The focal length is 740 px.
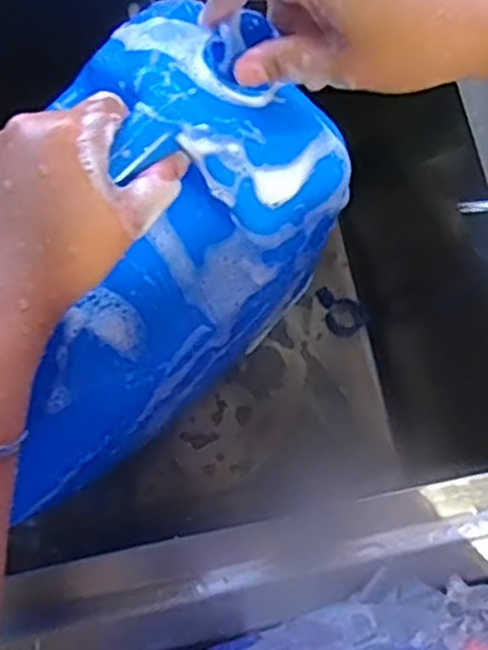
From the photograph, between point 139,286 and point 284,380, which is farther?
point 284,380

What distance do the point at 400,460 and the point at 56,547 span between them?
37.0cm

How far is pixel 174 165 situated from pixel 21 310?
10.6 centimetres

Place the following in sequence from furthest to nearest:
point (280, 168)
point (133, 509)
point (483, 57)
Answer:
point (133, 509), point (280, 168), point (483, 57)

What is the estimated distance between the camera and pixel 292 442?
0.836 m

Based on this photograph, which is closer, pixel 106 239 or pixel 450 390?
pixel 106 239

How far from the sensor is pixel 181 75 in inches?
13.86

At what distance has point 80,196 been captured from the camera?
1.008ft

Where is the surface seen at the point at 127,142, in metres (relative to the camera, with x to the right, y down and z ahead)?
(-0.055, -0.086, 0.341)

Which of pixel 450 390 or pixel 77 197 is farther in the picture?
pixel 450 390

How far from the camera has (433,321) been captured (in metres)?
0.867

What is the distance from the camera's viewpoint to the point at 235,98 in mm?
362

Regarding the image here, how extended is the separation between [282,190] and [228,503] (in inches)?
19.92

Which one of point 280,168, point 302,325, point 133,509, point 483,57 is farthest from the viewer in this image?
point 302,325

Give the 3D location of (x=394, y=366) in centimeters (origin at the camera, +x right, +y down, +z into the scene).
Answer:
(16.9, 4.5, 85.3)

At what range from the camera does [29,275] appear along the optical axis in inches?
11.72

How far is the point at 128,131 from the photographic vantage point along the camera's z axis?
34.4 cm

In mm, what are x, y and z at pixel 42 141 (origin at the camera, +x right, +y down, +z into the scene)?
(-86, -78, 306)

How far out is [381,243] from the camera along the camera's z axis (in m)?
0.882

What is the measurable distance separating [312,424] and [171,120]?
0.552 m

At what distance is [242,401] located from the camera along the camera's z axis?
0.849 meters

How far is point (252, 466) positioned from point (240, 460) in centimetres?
1.5

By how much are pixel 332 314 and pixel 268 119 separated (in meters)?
0.515
